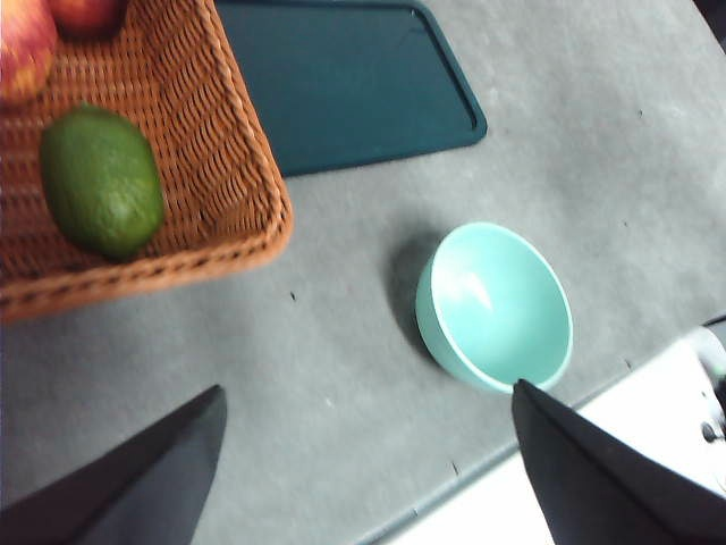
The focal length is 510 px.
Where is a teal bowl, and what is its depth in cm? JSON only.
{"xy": [492, 307], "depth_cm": 40.8}
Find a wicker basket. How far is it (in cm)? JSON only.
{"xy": [167, 73], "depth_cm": 33.9}
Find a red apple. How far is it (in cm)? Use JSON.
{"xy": [28, 36], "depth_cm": 25.4}
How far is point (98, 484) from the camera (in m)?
0.080
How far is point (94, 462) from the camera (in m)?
0.087
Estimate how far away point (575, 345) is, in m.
0.447
